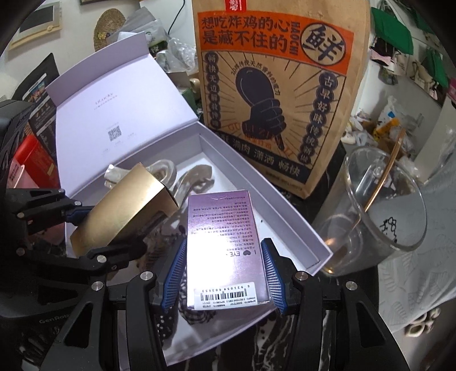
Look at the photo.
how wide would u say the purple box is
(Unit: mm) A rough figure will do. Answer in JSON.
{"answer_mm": 49}
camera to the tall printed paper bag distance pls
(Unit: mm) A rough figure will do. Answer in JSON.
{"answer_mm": 110}
